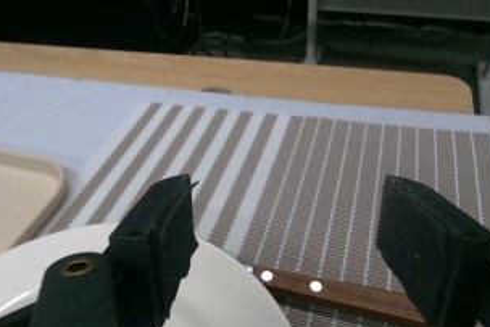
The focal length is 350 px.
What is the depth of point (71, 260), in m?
0.069
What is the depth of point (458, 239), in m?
0.070
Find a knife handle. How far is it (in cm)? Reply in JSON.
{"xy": [376, 303], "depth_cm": 17.9}
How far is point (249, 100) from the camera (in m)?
0.320
